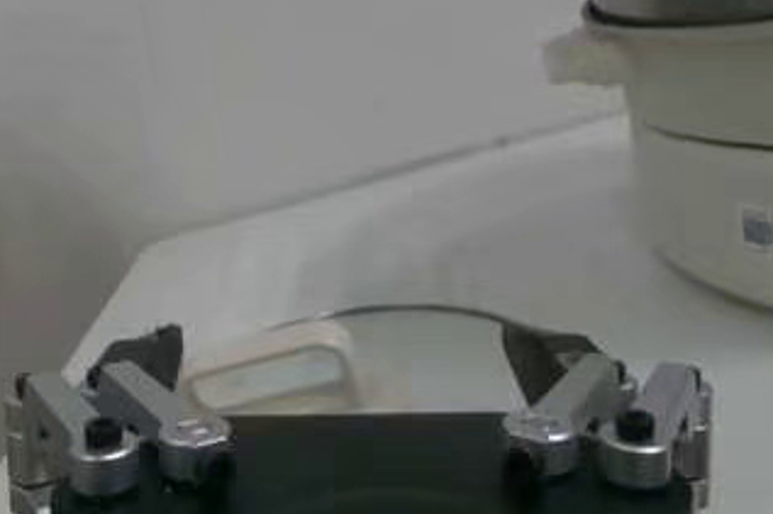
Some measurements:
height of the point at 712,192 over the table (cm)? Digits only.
7
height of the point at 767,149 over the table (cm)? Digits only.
9
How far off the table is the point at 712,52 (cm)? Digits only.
13
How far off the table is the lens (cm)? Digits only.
23
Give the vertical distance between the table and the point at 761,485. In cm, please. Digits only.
0
